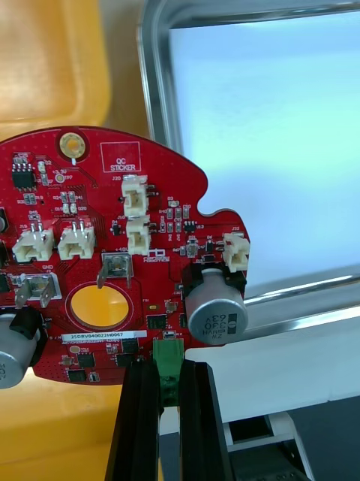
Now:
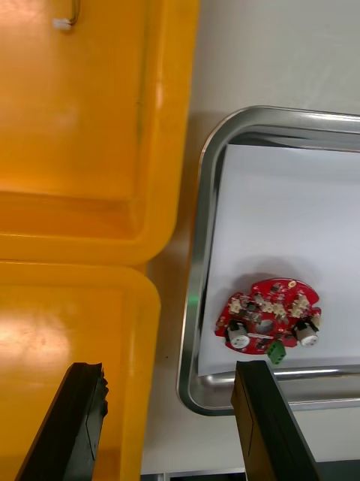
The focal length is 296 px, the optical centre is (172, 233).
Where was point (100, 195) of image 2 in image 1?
[47, 114]
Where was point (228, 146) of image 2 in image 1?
[170, 32]
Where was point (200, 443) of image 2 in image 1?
[223, 388]
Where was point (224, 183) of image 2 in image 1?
[174, 76]
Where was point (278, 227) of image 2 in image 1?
[246, 117]
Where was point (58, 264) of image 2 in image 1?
out of view
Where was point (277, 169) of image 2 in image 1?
[229, 50]
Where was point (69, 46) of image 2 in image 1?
out of view
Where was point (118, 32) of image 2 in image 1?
out of view
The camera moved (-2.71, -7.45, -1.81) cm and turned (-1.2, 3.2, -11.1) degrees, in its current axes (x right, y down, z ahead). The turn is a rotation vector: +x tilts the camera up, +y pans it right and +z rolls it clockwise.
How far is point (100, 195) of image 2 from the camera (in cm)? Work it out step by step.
Match in image 1: (47, 114)
Lens distortion: small
With the camera's turn undone = (47, 114) rotated by (1.2, -3.2, 11.1) degrees = (53, 80)
Disparity in y = 80 - 195 = -115 px
Pixels from centre = 80 - 233 = -153 px
Depth = (focal length · move down - pixels from centre · move ahead) / disparity = (296 · (-7.45) - (-153) · (-1.81)) / (-115) = (-2205.2 - 276.93) / (-115) = -2482.13 / (-115) = 21.6 cm
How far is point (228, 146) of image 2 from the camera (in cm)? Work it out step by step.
Match in image 1: (170, 32)
Lens distortion: small
With the camera's turn undone = (170, 32) rotated by (1.2, -3.2, 11.1) degrees = (193, 25)
Disparity in y = 25 - 146 = -121 px
Pixels from centre = 25 - 233 = -208 px
Depth = (focal length · move down - pixels from centre · move ahead) / disparity = (296 · (-7.45) - (-208) · (-1.81)) / (-121) = (-2205.2 - 376.48) / (-121) = -2581.68 / (-121) = 21.3 cm
